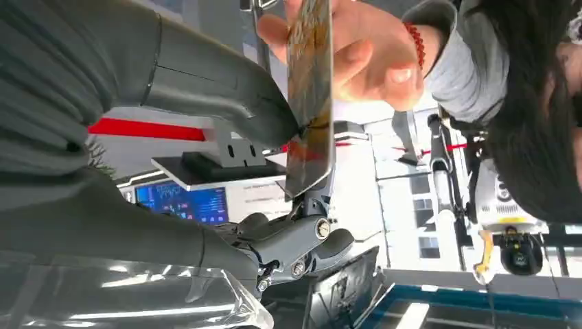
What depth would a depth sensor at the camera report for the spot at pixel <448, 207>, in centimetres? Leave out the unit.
166
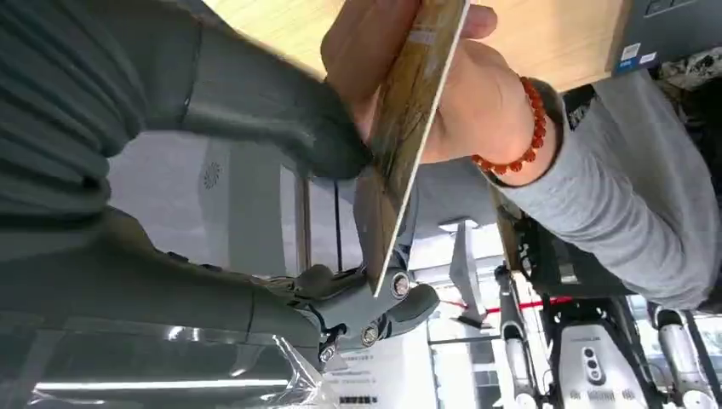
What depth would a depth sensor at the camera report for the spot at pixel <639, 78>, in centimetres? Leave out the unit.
51
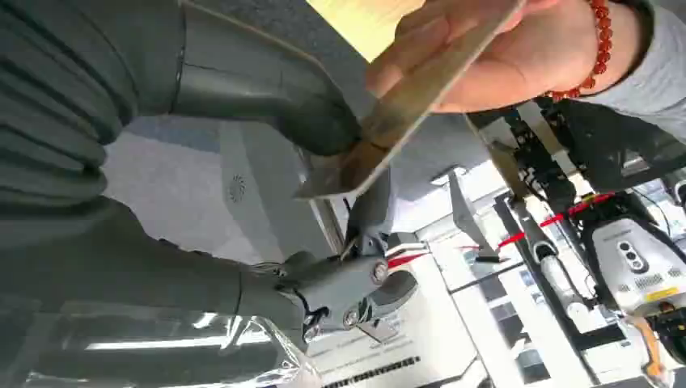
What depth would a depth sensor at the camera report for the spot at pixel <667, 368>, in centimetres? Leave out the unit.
136
